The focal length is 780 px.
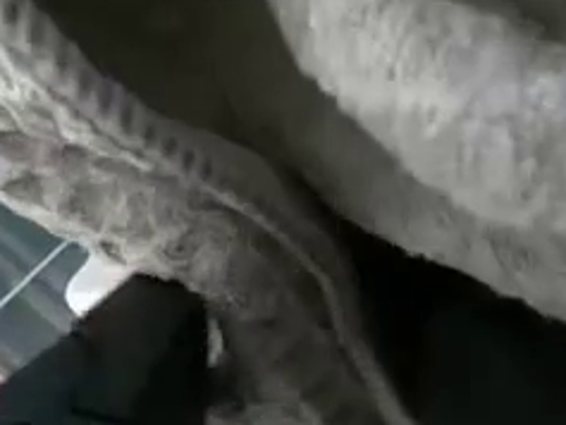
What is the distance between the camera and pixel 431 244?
8.2 centimetres

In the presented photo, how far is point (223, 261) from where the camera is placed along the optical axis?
0.283 ft

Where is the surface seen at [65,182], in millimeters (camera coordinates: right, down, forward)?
(-25, -3, 87)

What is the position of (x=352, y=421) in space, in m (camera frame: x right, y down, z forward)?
(0.008, 0.025, 0.097)

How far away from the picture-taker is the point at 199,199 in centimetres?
8.5

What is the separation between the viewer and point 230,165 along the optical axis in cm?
8.3

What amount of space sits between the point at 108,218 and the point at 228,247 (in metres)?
0.014

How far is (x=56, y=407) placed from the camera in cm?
6.1

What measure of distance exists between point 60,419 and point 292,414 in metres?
0.041

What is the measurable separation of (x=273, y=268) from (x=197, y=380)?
0.048 feet

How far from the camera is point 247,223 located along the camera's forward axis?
0.283 ft

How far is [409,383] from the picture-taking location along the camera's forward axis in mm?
100

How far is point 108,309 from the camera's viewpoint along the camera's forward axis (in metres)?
0.079

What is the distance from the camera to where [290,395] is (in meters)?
0.093

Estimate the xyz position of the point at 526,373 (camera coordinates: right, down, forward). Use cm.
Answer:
(2.1, 1.4, 7.1)

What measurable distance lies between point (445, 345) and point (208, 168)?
0.106 ft
